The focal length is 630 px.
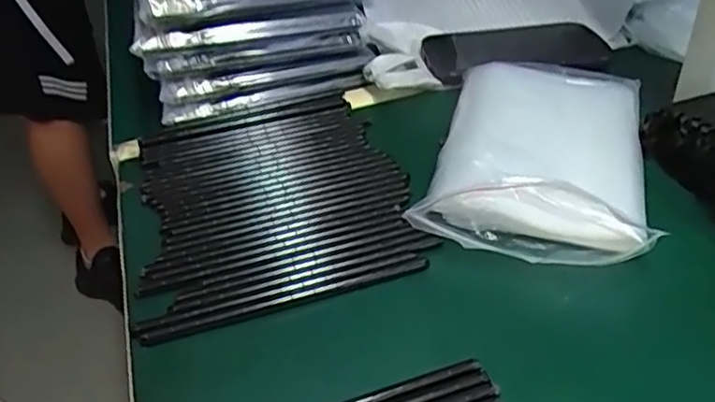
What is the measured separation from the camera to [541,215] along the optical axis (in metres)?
0.39

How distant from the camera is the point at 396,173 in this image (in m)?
0.47

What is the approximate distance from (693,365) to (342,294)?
19.8 centimetres

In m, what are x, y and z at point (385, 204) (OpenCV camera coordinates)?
(0.020, 0.002, 0.444)

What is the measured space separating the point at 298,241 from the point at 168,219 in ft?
0.32

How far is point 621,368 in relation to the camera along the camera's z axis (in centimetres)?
33.3

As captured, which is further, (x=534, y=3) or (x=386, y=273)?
(x=534, y=3)

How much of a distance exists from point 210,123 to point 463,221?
26.1cm

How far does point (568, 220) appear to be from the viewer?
38.9 cm

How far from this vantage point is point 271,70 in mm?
554

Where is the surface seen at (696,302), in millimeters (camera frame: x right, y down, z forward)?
(197, 59, 364)

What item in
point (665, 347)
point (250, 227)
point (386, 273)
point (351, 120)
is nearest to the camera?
point (665, 347)

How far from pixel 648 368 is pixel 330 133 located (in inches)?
11.64

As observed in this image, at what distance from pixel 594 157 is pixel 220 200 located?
269 millimetres

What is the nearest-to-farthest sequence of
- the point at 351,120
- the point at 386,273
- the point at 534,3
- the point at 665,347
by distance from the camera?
the point at 665,347, the point at 386,273, the point at 351,120, the point at 534,3

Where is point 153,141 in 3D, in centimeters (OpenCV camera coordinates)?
(-17.1, -5.0, 52.6)

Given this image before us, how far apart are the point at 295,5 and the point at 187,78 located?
11.1 centimetres

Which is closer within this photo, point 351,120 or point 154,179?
point 154,179

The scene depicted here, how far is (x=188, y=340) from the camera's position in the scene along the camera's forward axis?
365 millimetres

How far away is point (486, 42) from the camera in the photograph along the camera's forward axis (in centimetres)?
64.2

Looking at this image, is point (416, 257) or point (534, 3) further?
point (534, 3)

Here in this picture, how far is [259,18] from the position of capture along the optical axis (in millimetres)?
518

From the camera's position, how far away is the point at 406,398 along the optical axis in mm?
316
